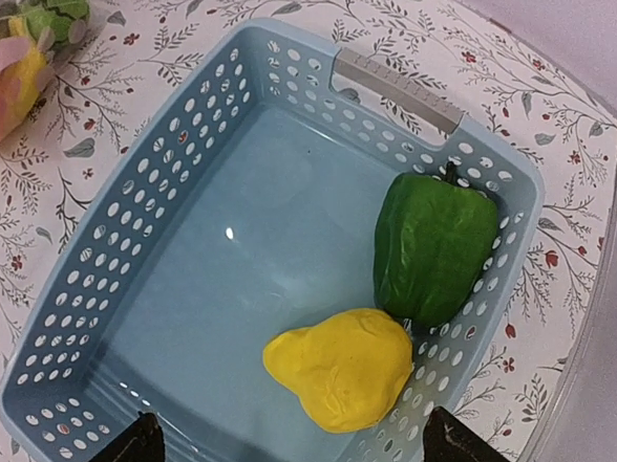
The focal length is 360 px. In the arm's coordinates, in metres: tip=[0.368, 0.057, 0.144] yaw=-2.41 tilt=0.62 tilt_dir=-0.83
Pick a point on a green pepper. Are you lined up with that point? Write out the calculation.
Green pepper: pixel (437, 225)
Spot straight below the gripper: (292, 373)
Error right in the picture ≈ 0.079 m
Error up in the picture ≈ 0.077 m
Picture right, in the arm's axes = (cos(yaw), sin(yaw)) = (cos(-2.41), sin(-2.41)) = (-0.744, -0.668)
Picture up, in the arm's axes = (-sin(yaw), cos(yaw)) = (0.668, -0.744)
Move = error right × picture right + error up × picture up = 0.079 × (-0.744, -0.668) + 0.077 × (0.668, -0.744) = (-0.007, -0.110) m
New position = tip + move = (0.368, 0.057) + (-0.007, -0.110) = (0.361, -0.053) m
Length of the move = √((-0.007)² + (-0.110)²) = 0.110 m
Lined up (within 0.02 m)? 0.110 ≥ 0.02, so no
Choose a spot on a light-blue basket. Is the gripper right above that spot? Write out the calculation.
Light-blue basket: pixel (225, 238)
Spot straight below the gripper: (292, 373)
Error right in the picture ≈ -0.045 m
Error up in the picture ≈ 0.088 m
Picture right, in the arm's axes = (cos(yaw), sin(yaw)) = (cos(-2.41), sin(-2.41)) = (-0.744, -0.668)
Picture up, in the arm's axes = (-sin(yaw), cos(yaw)) = (0.668, -0.744)
Move = error right × picture right + error up × picture up = -0.045 × (-0.744, -0.668) + 0.088 × (0.668, -0.744) = (0.092, -0.035) m
New position = tip + move = (0.368, 0.057) + (0.092, -0.035) = (0.460, 0.022) m
Length of the move = √(0.092² + (-0.035)²) = 0.098 m
Lined up (within 0.02 m)? 0.098 ≥ 0.02, so no
